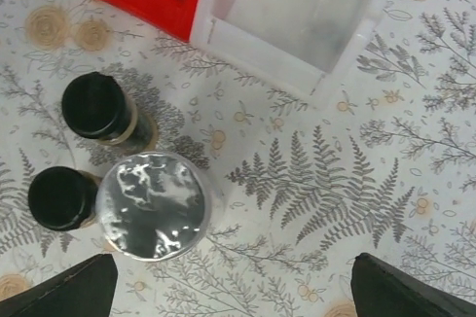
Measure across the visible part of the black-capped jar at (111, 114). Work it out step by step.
Actual span: about 3.5 cm
Opposite edges: (89, 137), (129, 98)
Span in pixels = sqrt((129 - 89)^2 + (137 - 98)^2) = 56 px
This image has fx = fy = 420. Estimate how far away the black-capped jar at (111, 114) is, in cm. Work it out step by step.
Depth = focal length * actual span / span in pixels = 420 * 3.5 / 56 = 26.2 cm
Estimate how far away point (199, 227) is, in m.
0.212
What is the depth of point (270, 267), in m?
0.362
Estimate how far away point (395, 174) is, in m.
0.358
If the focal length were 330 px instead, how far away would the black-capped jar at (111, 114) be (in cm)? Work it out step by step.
Depth = focal length * actual span / span in pixels = 330 * 3.5 / 56 = 20.6 cm
